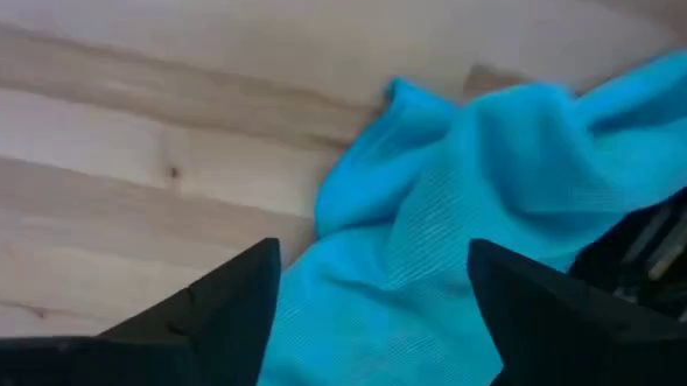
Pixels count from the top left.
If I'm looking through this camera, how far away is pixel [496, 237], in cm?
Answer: 14.1 centimeters
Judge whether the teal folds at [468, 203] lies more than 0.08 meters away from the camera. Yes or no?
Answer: yes
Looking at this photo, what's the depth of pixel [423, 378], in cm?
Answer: 20.4 centimeters
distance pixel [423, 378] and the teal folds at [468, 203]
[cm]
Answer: 11.6 centimeters
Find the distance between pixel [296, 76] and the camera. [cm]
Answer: 14.9 centimeters
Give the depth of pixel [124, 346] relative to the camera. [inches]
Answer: 1.7 inches
